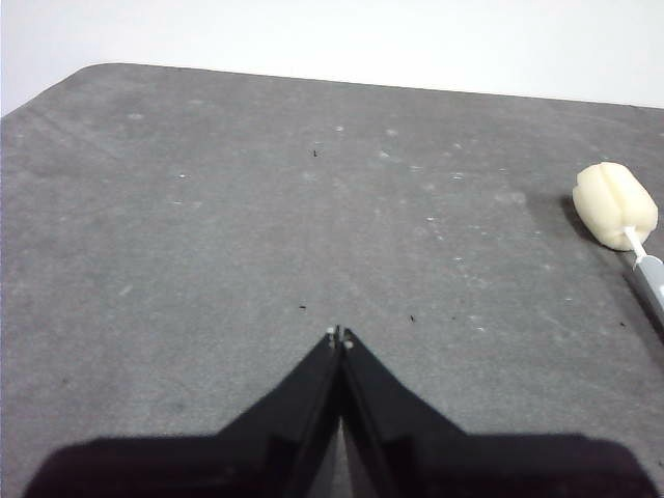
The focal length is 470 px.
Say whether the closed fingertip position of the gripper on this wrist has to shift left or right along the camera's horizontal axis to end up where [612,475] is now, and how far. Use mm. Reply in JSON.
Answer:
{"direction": "right", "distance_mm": 29}

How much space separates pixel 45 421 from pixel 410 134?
1.550 feet

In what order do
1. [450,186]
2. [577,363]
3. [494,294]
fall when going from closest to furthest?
[577,363], [494,294], [450,186]

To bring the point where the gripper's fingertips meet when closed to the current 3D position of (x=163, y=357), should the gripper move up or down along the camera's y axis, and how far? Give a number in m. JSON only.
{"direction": "down", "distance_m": 0.031}

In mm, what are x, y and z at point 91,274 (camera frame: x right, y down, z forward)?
(-166, 16, 316)

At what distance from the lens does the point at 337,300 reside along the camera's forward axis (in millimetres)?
317

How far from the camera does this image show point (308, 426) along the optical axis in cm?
8.2

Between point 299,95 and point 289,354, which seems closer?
point 289,354

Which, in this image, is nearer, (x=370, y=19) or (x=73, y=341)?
(x=73, y=341)

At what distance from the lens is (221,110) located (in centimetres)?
58.4

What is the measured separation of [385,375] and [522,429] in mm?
183

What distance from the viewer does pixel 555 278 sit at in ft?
1.19

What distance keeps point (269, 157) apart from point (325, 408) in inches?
16.39

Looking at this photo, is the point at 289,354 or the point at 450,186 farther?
the point at 450,186

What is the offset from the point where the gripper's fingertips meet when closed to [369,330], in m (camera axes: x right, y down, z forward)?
(0.018, 0.021, 0.174)

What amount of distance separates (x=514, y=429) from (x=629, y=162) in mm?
450

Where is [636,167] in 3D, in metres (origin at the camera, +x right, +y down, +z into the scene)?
(0.345, -0.096, 0.551)

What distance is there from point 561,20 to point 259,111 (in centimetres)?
44.9

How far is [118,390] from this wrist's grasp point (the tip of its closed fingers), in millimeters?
173

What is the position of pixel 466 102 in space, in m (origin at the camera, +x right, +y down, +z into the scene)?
(0.185, -0.217, 0.693)

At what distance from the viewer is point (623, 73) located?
715 mm

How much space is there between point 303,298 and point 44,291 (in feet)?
0.54

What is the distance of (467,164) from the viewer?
1.701 feet

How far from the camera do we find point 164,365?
26.1 cm

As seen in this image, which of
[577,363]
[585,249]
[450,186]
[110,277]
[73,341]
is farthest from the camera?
[450,186]

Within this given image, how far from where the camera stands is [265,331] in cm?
28.8

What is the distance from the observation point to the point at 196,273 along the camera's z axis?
32.7cm
